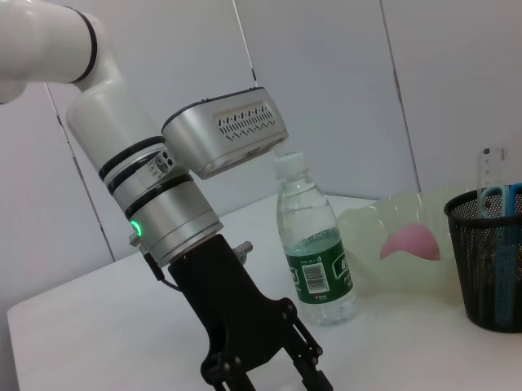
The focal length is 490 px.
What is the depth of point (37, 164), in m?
0.891
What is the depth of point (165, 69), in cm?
98.2
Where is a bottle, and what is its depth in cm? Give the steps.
Pixel: (315, 252)
Opposite edges: (287, 154), (334, 323)
Size in the image = sqrt((334 - 287)**2 + (323 - 154)**2) = 175 px
True size ~ 17.8 cm
Distance from the camera = focal length * true size / size in the image = 490 * 17.8 / 175 = 49.8 cm
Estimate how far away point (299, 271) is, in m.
0.489
